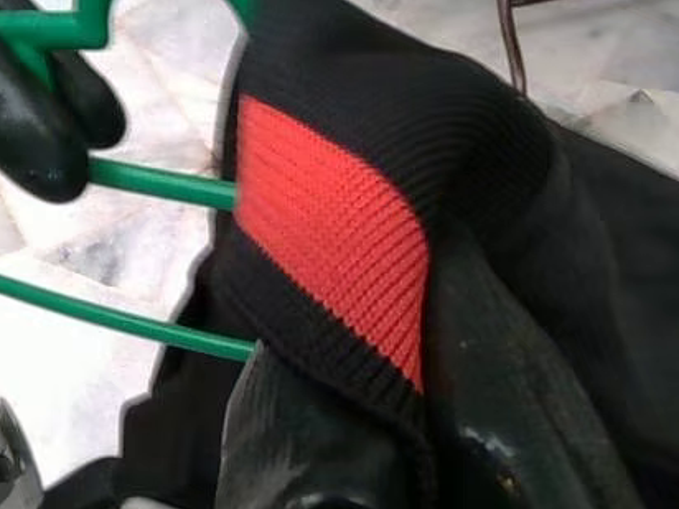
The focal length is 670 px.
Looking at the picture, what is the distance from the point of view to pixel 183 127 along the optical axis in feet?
3.454

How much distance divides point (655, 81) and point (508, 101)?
3.915 feet

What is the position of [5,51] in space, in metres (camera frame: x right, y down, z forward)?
(-0.061, -0.037, 0.121)

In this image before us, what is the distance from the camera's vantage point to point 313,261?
0.061 metres

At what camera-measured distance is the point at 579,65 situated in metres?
1.144

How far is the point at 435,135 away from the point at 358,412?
3.0 centimetres

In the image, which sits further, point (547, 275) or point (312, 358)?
point (547, 275)

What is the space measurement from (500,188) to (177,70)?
1.106m

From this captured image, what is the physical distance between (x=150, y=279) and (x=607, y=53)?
0.840 meters

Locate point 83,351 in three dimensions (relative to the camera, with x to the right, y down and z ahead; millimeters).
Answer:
(-339, 129, 863)

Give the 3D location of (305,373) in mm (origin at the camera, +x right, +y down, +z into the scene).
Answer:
(-3, 11, 59)

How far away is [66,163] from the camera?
0.396 feet

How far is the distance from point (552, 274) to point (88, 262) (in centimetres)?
91.8

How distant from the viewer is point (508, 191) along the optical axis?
3.49 inches

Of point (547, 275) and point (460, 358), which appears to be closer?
point (460, 358)

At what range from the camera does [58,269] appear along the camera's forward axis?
0.926m

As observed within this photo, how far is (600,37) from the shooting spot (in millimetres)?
1182

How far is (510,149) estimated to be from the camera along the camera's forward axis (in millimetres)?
84

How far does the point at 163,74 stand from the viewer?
1.106m

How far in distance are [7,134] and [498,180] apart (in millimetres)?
87
